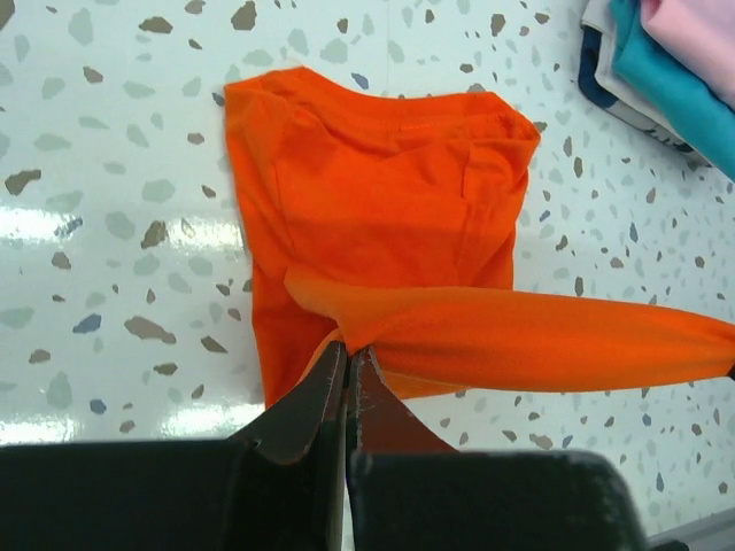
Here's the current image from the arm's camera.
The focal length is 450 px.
**How far do you reckon the surface at (699,157) is from the surface at (21,381)?
A: 0.18 meters
B: 0.67 meters
C: 0.09 meters
D: 0.35 meters**
B

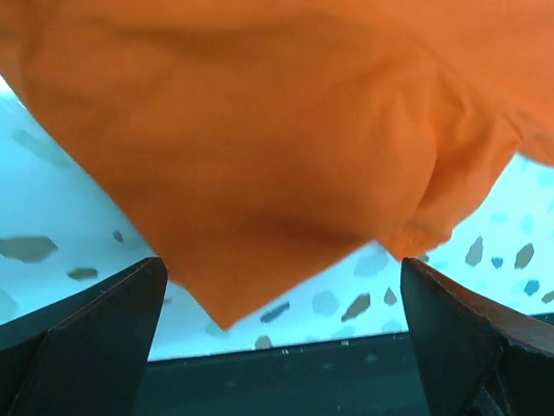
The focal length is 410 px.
**How far do you reckon the surface at (285,364) is from the surface at (278,205)?
A: 0.10 meters
B: 0.16 meters**
A

